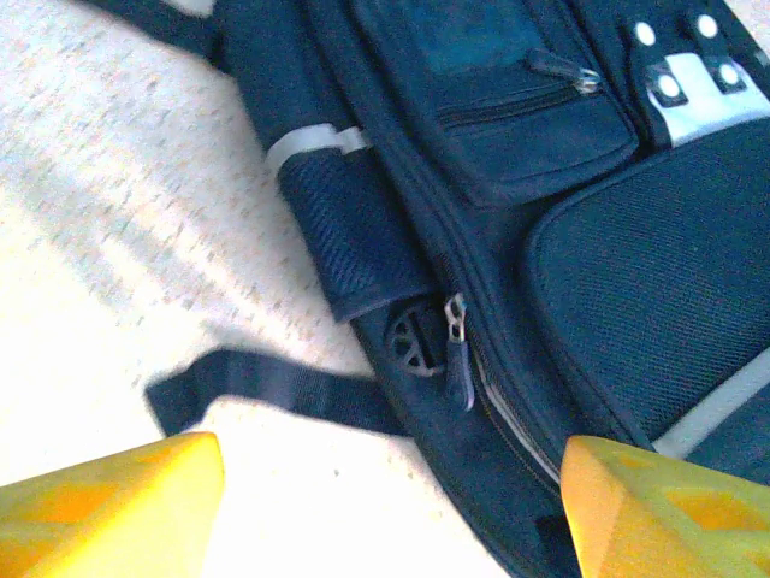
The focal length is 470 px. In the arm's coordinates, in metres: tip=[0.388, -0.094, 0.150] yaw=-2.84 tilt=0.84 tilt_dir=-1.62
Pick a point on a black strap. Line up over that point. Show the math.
Black strap: pixel (277, 391)
Where the gripper would land: (285, 445)
Offset right in the image ~ -0.005 m
Offset up in the image ~ 0.025 m
Image right, in the arm's axes = (cos(yaw), sin(yaw)) = (cos(-2.84), sin(-2.84)) = (-0.955, -0.297)
Image up, in the arm's axes = (-sin(yaw), cos(yaw)) = (0.297, -0.955)
Move = offset right * image right + offset up * image up = -0.005 * (-0.955, -0.297) + 0.025 * (0.297, -0.955) = (0.012, -0.022) m
Goal = tip + move = (0.388, -0.094) + (0.012, -0.022) = (0.400, -0.116) m
Distance to move = sqrt(0.012**2 + (-0.022)**2) = 0.025 m
Already lined up (within 0.02 m)? 0.025 >= 0.02, so no
